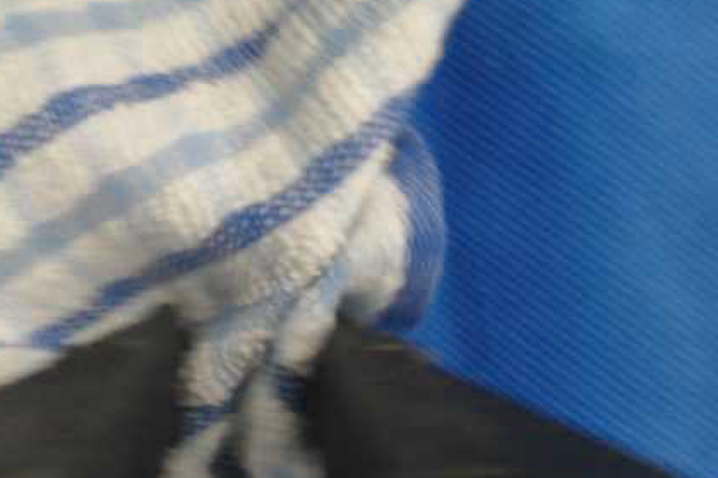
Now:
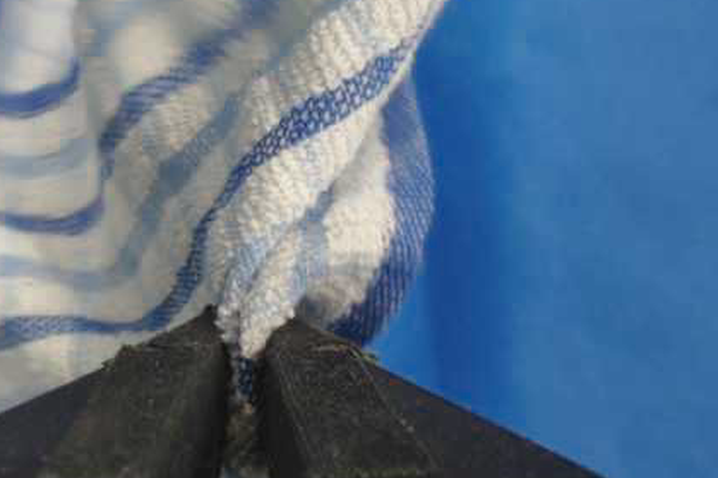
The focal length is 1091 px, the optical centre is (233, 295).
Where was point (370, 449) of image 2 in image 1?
on the gripper
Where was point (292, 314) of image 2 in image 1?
moved
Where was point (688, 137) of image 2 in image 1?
out of view
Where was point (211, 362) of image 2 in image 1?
on the gripper
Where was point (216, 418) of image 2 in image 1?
on the gripper
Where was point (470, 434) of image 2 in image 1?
on the gripper
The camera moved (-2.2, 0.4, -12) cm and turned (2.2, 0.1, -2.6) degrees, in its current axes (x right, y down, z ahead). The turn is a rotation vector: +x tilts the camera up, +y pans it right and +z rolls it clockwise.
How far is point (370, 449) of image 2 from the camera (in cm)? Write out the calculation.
Match in image 1: it moves with the camera, so can't triangulate
Estimated depth: about 10.1 cm
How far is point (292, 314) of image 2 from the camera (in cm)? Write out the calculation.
Match in image 1: it moved, so can't triangulate
Estimated depth: about 14.3 cm
